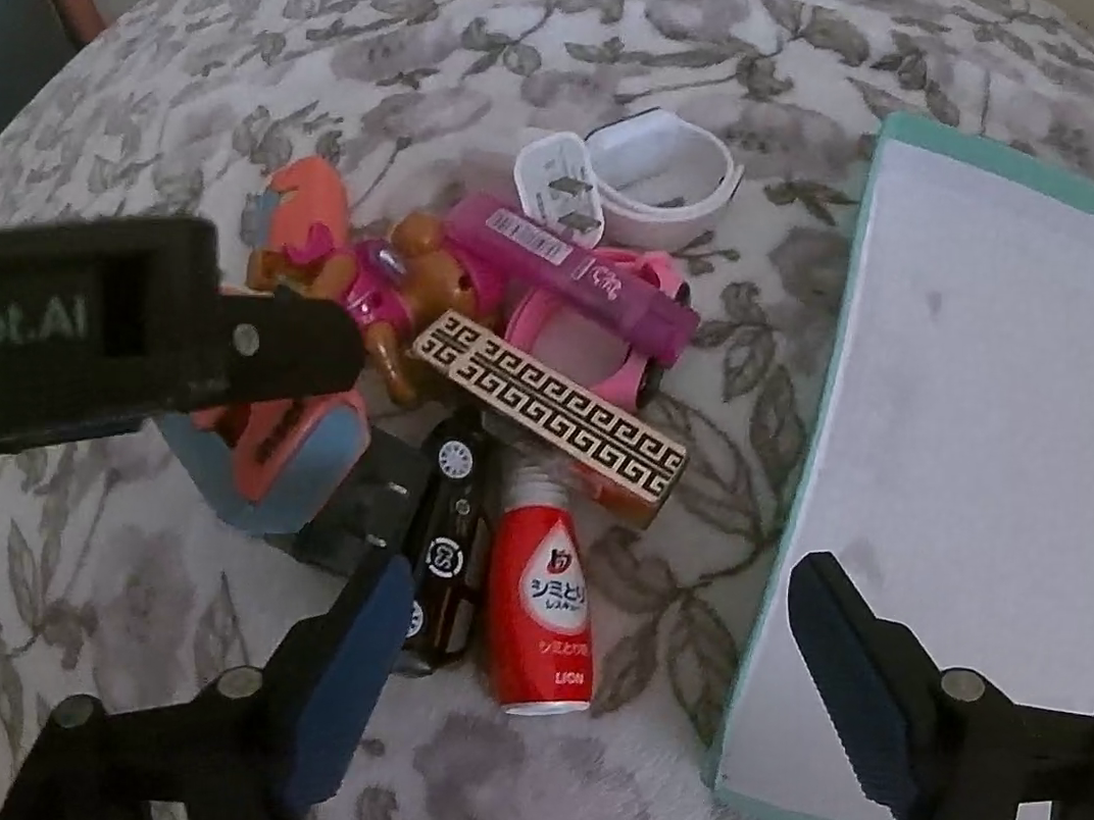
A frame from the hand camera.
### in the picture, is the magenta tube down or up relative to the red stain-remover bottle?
up

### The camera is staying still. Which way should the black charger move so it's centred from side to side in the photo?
right

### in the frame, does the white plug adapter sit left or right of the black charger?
right

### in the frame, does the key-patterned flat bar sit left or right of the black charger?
right

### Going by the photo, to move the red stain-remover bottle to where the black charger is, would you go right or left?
left

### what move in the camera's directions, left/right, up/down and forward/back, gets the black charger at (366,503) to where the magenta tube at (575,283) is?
2.0 inches right, then 2.3 inches up, then 1.2 inches forward

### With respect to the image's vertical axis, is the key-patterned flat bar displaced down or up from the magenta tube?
down

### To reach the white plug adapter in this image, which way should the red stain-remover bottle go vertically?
up

